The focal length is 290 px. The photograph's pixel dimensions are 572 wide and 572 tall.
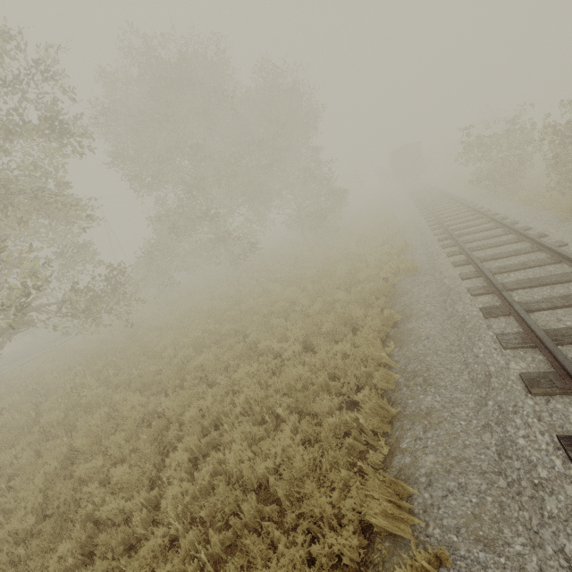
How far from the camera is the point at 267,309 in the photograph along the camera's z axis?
11.1 m

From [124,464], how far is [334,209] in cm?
1888

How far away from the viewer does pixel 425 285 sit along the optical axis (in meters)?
8.00

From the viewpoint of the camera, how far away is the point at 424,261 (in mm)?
9852

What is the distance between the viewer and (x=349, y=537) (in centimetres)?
325

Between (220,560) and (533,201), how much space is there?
52.7ft

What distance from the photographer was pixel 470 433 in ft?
11.7

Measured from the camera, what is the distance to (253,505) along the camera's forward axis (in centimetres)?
388

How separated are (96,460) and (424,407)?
626cm

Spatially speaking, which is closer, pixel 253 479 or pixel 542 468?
pixel 542 468

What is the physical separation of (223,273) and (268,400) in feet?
51.2

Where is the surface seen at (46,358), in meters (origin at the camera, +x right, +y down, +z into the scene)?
(-12.62, 3.83, 15.04)

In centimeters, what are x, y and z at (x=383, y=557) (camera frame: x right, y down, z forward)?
(101, 281, 296)

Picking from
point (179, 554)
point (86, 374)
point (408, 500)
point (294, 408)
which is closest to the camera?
point (408, 500)

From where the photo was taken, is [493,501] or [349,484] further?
[349,484]

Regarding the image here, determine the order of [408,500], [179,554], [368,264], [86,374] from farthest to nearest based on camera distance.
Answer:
[368,264] → [86,374] → [179,554] → [408,500]

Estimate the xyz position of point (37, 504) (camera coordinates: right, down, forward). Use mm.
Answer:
(-4440, 3898, 5102)

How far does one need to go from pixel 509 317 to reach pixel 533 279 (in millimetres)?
1613

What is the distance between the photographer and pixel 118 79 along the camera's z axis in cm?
1795

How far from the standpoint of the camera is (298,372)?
6.22 m

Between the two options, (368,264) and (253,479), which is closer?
(253,479)

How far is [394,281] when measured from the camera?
9359 millimetres
